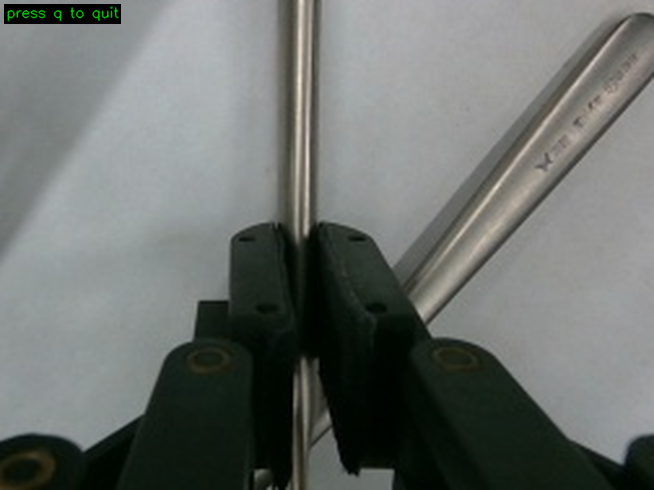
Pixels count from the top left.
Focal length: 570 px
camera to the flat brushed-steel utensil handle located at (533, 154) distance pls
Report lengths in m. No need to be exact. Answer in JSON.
{"estimate_m": 0.12}
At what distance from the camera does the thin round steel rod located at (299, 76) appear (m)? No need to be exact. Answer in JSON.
{"estimate_m": 0.11}
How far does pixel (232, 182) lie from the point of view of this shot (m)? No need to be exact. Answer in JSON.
{"estimate_m": 0.11}
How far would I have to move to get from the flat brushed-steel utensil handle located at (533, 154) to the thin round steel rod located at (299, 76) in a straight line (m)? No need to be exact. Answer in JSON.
{"estimate_m": 0.05}
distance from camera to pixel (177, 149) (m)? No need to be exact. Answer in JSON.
{"estimate_m": 0.11}
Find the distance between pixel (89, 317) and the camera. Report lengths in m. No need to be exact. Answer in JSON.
{"estimate_m": 0.11}
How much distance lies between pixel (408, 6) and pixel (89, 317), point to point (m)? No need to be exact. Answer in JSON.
{"estimate_m": 0.09}
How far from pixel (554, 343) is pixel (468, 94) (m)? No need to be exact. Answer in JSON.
{"estimate_m": 0.06}
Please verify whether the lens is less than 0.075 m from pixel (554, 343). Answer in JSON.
{"estimate": false}
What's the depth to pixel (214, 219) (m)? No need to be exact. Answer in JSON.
{"estimate_m": 0.11}
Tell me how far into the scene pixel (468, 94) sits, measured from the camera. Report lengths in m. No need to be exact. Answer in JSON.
{"estimate_m": 0.12}
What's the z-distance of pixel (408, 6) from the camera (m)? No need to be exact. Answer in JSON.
{"estimate_m": 0.11}
